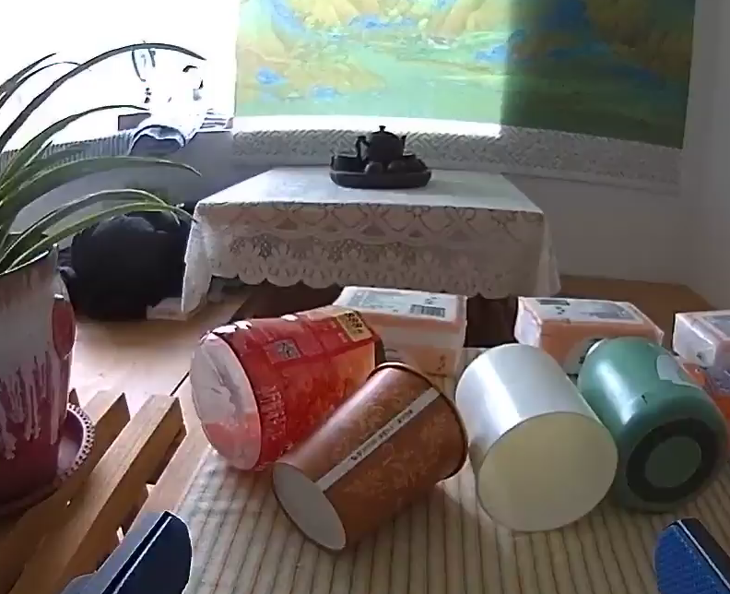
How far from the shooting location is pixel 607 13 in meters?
1.529

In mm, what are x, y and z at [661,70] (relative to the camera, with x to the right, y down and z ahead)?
(937, -763, 1565)

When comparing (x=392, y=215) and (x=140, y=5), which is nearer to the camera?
(x=392, y=215)

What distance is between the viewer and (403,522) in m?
0.285

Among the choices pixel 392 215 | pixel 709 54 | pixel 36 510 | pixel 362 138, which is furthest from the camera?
pixel 709 54

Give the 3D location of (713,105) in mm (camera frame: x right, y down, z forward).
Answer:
(1132, -668, 1555)

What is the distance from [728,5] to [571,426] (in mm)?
1859

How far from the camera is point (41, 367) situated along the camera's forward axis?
29.3 centimetres

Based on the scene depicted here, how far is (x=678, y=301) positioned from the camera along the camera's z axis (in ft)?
5.326

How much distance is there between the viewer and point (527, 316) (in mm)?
478

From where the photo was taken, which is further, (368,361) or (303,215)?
(303,215)

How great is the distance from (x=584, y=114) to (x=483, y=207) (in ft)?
2.711

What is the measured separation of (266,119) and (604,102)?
107.8 cm

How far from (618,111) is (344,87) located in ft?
2.867

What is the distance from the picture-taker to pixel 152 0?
1.749 meters

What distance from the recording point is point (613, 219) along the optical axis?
1754 mm

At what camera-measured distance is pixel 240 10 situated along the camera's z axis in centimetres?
164.4

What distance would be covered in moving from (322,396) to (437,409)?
0.067 m

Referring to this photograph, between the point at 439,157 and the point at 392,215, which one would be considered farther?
the point at 439,157

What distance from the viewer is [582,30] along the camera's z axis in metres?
1.561

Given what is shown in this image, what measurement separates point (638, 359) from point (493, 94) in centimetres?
152.7

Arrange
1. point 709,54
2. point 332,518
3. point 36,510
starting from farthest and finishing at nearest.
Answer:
1. point 709,54
2. point 36,510
3. point 332,518

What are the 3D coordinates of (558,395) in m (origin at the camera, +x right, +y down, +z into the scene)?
(0.097, 0.049, 0.270)
